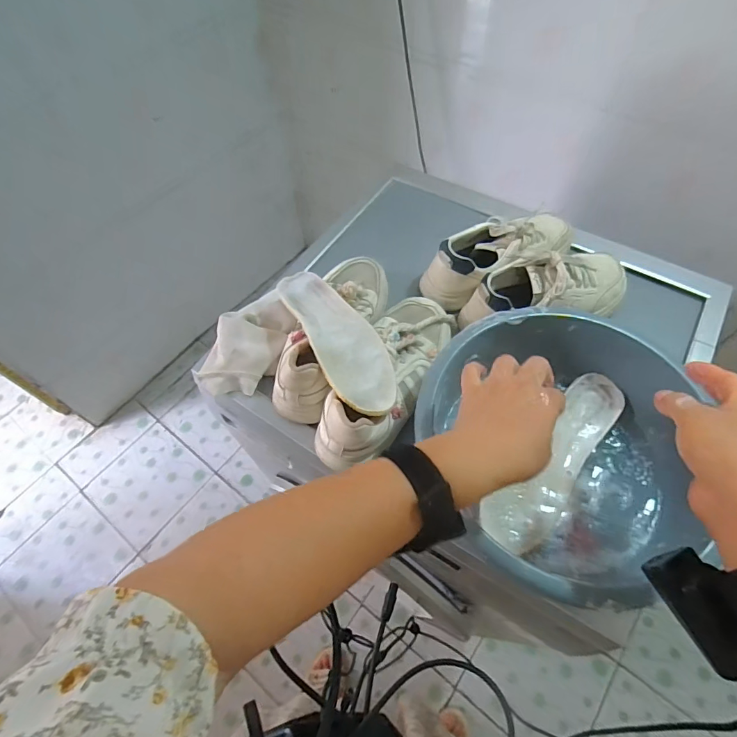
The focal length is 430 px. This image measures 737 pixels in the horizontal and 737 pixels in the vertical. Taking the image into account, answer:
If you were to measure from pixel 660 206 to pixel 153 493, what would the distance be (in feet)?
5.10

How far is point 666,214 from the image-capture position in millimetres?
886

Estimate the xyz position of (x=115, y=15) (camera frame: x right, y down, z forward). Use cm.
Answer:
(-59.6, -83.0, 101.1)

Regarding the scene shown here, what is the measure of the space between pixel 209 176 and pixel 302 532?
1.51 m

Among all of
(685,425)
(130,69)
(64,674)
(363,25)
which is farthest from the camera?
(363,25)

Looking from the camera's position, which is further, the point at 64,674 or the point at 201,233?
the point at 201,233

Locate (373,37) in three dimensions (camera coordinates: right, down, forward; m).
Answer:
(0.013, -0.958, 1.243)

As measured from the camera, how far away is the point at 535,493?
47.1cm

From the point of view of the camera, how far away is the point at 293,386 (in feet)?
1.60

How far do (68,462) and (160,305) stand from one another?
0.60m

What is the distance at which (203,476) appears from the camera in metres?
1.42

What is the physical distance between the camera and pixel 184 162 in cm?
137.2

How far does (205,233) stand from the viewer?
1.56 metres

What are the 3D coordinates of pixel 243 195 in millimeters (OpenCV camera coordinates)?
(-459, -634, 1573)

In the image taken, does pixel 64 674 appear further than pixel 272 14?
No

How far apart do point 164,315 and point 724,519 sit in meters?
1.62

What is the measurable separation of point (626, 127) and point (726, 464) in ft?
2.75

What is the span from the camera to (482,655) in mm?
1124

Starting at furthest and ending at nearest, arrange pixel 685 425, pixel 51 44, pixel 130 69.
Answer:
1. pixel 130 69
2. pixel 51 44
3. pixel 685 425

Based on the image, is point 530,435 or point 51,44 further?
point 51,44

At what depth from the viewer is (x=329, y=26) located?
4.061ft

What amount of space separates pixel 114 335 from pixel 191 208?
1.650 feet

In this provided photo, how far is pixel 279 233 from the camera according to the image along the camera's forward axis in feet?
5.73
